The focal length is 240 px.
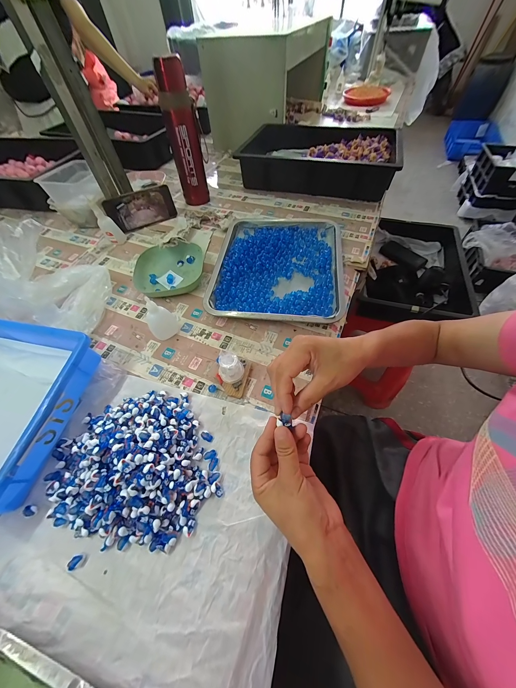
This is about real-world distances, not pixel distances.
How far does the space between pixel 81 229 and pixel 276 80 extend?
0.70 m

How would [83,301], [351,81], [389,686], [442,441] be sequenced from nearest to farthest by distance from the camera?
[389,686] → [442,441] → [83,301] → [351,81]

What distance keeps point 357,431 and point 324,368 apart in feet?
0.87

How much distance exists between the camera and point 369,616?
202 mm

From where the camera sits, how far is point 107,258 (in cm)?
56.4

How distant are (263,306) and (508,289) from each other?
54.03 inches

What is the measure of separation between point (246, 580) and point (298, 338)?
26.7cm

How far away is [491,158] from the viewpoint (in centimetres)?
147.9

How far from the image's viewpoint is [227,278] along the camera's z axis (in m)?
0.48

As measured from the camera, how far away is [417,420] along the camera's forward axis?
1.00m

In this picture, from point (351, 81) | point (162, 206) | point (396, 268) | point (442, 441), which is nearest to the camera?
point (442, 441)

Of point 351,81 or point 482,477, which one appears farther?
point 351,81

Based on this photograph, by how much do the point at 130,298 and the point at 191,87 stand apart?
1228 mm

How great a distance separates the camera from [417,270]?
0.81m

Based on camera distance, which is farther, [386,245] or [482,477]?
[386,245]

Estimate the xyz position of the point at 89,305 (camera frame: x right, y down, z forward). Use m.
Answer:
(-0.315, -0.073, 0.442)

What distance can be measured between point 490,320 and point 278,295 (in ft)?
1.02

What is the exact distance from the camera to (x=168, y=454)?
0.986 feet

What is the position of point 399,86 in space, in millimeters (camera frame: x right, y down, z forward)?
(762, -1385, 1271)

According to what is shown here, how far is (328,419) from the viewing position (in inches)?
18.51

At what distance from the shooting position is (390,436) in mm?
419

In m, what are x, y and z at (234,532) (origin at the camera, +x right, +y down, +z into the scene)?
(-0.027, 0.220, 0.276)
